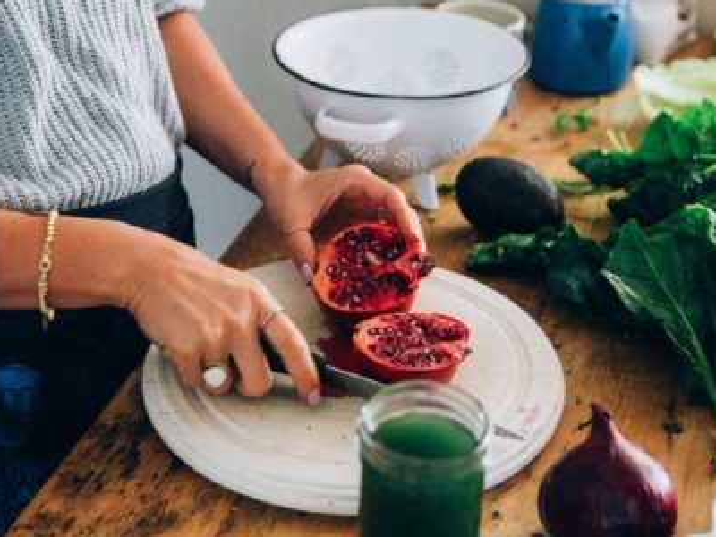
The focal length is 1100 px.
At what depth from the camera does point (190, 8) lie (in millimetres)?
1258

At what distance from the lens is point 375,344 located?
963 millimetres

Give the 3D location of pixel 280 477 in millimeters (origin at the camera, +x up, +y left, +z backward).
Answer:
(-163, 61, -852)

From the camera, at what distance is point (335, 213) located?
1.17 meters

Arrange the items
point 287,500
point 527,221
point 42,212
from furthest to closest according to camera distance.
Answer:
point 527,221 → point 42,212 → point 287,500

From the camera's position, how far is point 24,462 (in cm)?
105

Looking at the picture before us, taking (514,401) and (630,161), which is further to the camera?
(630,161)

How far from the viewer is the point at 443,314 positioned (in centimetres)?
105

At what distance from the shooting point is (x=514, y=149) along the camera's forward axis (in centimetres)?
144

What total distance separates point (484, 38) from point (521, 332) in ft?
1.67

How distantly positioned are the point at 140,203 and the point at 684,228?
522 millimetres

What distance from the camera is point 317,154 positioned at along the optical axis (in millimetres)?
1423

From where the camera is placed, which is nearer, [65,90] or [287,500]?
[287,500]

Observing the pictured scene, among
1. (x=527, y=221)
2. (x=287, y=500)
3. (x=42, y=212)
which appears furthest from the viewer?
(x=527, y=221)

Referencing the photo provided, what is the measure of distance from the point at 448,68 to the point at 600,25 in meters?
0.25

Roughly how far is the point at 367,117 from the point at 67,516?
58 cm

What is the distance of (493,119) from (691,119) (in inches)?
9.1

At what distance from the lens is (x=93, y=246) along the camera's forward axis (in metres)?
0.92

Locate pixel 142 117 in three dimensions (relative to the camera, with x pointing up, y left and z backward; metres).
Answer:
(0.15, 0.22, -1.09)

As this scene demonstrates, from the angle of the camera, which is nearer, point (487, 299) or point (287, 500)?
point (287, 500)

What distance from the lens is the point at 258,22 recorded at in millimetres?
2256

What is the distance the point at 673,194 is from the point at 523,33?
1.69ft

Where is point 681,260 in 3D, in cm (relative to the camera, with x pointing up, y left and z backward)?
(1, -29, -99)
